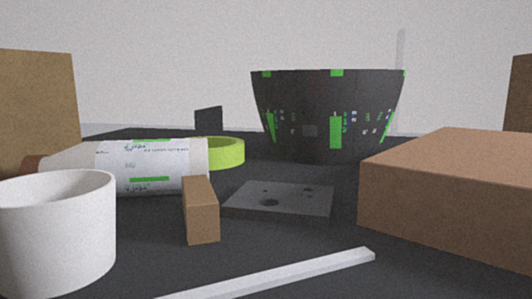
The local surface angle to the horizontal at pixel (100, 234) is 85°.
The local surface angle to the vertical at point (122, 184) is 19°.
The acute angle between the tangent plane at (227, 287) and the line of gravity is 89°.
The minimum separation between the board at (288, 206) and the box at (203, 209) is 6 mm.
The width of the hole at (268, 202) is 16 mm.
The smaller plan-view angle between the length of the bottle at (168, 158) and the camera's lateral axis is 9°.
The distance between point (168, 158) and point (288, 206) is 109 mm.
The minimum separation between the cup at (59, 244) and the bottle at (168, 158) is 64 mm.
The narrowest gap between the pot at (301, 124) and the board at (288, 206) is 97 mm.
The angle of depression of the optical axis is 12°.
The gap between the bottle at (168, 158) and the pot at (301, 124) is 106 mm.
